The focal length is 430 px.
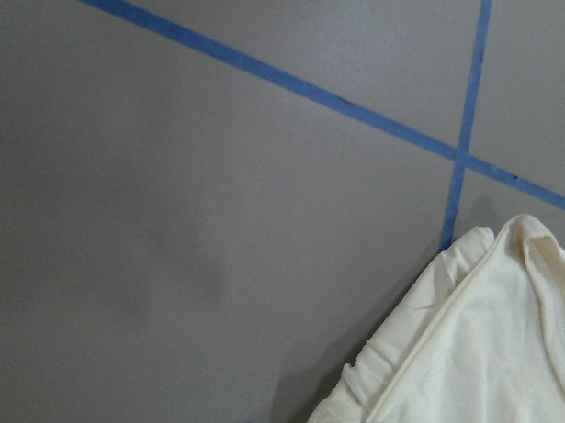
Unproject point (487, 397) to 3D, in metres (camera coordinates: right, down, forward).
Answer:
(0.130, 0.119, 0.271)

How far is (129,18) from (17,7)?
0.050m

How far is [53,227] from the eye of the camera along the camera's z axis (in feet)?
0.654

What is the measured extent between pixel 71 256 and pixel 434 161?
0.729 feet

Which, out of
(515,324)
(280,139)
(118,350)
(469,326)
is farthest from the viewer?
(515,324)

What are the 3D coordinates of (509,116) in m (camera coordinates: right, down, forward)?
(0.165, -0.069, 0.312)

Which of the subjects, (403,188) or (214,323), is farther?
(403,188)

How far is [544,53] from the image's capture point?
33.6 centimetres

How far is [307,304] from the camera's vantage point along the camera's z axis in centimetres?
24.4

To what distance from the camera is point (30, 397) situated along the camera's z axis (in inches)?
7.47

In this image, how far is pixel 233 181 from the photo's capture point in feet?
0.757

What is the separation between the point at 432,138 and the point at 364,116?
53mm

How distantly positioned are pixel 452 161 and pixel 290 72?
0.126 metres

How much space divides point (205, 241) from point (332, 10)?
0.524 feet

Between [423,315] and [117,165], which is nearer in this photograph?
[117,165]

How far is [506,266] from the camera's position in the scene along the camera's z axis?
28.4cm

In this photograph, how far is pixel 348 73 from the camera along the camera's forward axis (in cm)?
26.0

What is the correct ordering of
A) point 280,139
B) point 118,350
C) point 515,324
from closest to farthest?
point 118,350, point 280,139, point 515,324

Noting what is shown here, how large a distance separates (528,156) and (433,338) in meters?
0.162

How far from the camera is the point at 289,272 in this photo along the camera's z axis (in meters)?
0.241

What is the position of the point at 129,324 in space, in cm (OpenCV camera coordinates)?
(-7.5, 5.5, 20.8)

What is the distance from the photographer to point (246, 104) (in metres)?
0.235

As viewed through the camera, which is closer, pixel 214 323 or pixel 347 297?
pixel 214 323
